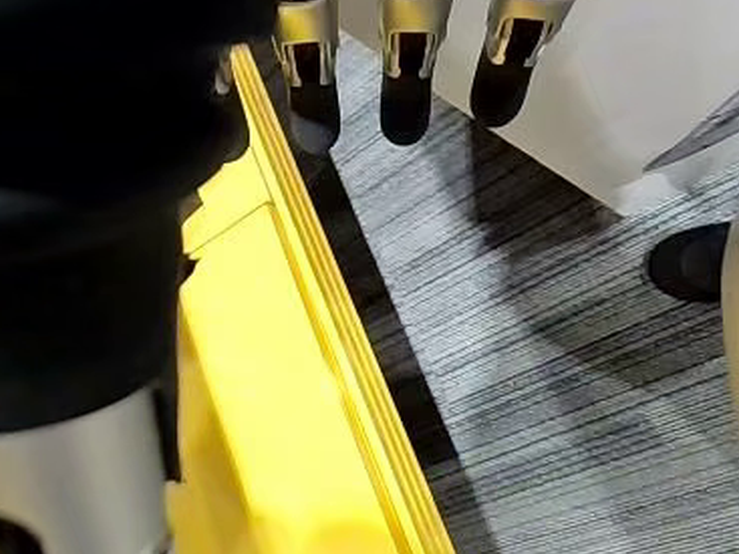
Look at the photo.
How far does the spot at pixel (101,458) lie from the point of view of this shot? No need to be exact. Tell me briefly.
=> Around 0.07 m.
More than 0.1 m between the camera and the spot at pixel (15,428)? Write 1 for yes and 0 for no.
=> 0
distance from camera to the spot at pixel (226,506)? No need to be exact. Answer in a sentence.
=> It's about 0.55 m away.
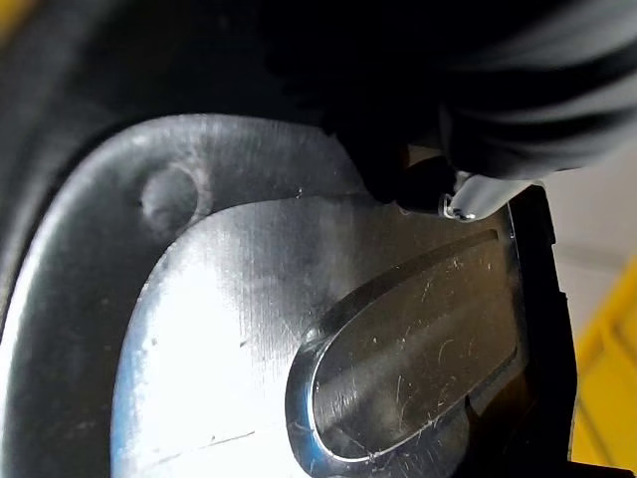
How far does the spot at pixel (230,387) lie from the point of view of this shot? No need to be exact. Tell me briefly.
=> Around 0.08 m.
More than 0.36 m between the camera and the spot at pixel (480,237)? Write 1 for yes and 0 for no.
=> 0
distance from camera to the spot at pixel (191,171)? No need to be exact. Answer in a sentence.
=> It's about 0.08 m away.
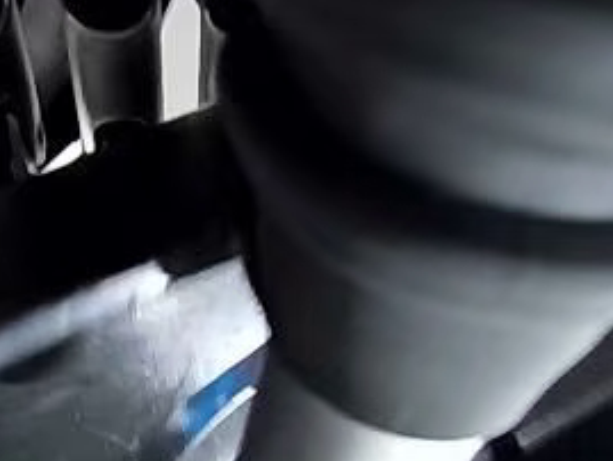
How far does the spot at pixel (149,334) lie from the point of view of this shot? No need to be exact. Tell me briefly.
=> Around 0.16 m.
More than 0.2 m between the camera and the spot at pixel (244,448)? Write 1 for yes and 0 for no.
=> 0
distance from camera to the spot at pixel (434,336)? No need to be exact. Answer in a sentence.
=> It's about 0.07 m away.
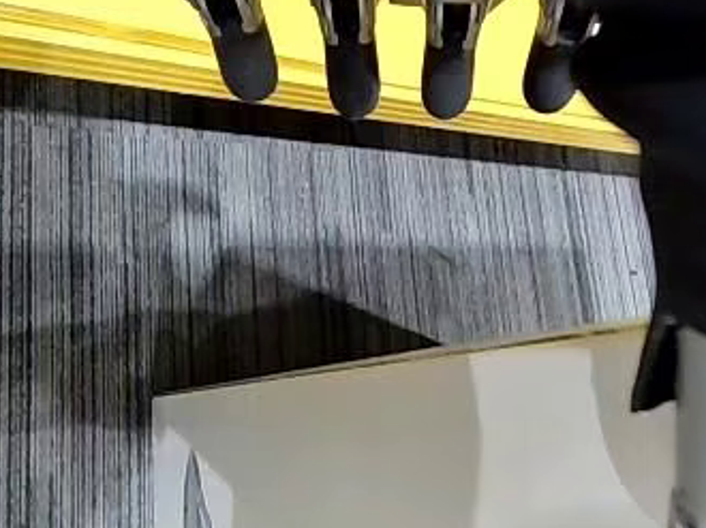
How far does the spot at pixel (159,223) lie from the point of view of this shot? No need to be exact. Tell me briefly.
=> Around 0.62 m.
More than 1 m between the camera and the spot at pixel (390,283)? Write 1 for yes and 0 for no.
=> 0
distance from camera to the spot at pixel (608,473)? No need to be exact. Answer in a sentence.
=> It's about 0.13 m away.
